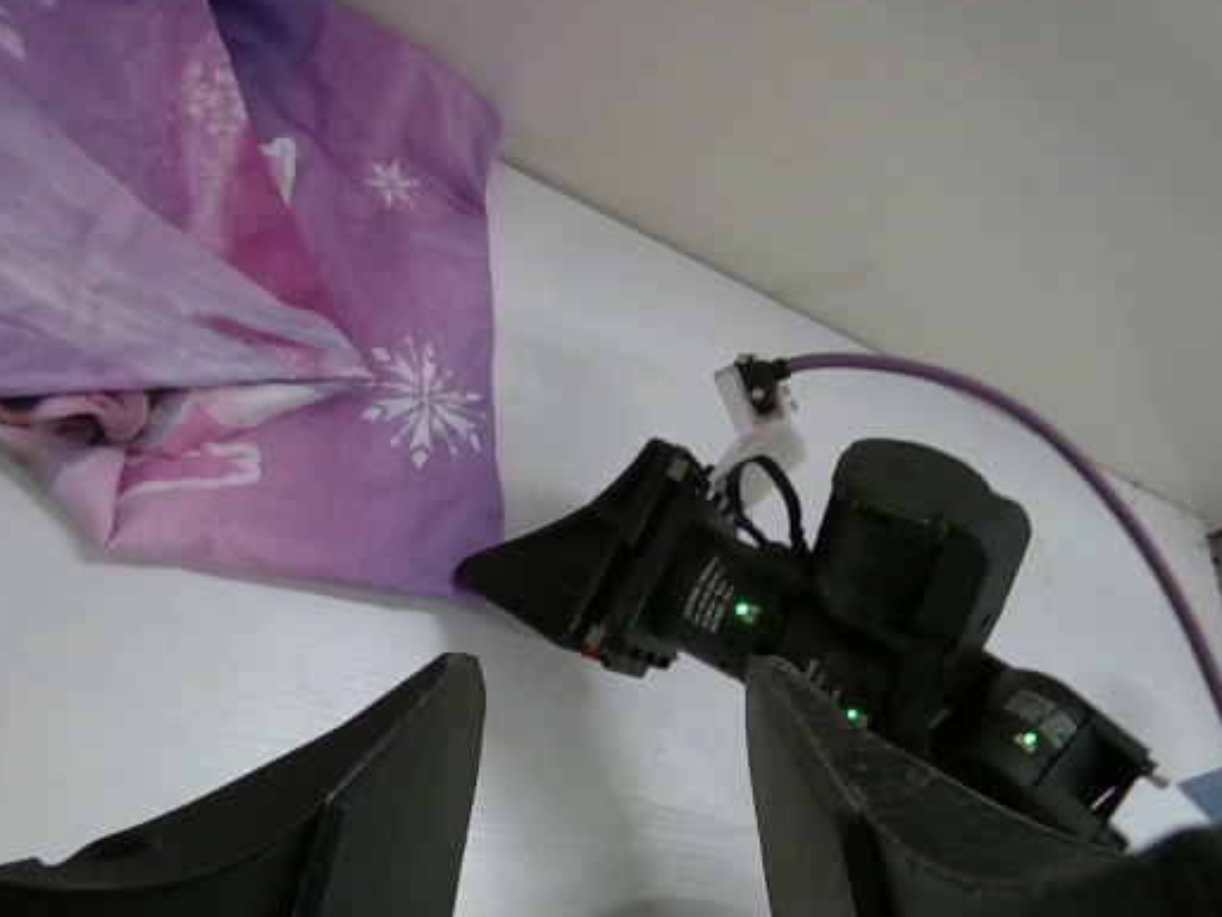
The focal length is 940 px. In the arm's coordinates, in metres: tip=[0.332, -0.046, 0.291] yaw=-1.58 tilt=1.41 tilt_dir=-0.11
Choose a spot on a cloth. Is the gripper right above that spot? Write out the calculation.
Cloth: pixel (179, 213)
Where the gripper would land: (269, 910)
Error right in the picture ≈ -0.102 m
Error up in the picture ≈ 0.311 m
Picture right, in the arm's axes = (cos(yaw), sin(yaw)) = (cos(-1.58), sin(-1.58)) = (-0.009, -1.000)
Picture up, in the arm's axes = (-sin(yaw), cos(yaw)) = (1.000, -0.009)
Move = error right × picture right + error up × picture up = -0.102 × (-0.009, -1.000) + 0.311 × (1.000, -0.009) = (0.312, 0.099) m
New position = tip + move = (0.332, -0.046) + (0.312, 0.099) = (0.644, 0.053) m
Length of the move = √(0.312² + 0.099²) = 0.327 m
Lined up (within 0.02 m)? 0.327 ≥ 0.02, so no
